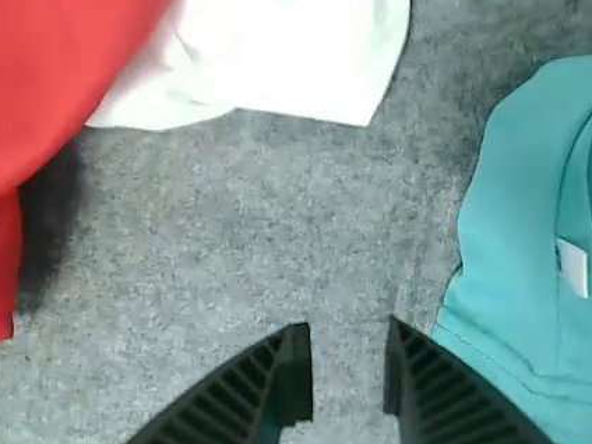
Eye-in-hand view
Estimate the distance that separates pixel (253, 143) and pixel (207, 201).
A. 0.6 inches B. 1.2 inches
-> B.
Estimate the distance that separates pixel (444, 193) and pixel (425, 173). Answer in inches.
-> 0.4 inches
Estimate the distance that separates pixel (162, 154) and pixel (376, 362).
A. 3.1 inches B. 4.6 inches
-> B.
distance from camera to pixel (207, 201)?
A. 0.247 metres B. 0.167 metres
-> A.
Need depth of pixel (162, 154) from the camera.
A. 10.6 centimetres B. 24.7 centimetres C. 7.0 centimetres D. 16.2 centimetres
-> B.
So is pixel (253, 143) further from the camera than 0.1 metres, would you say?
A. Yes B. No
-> A.
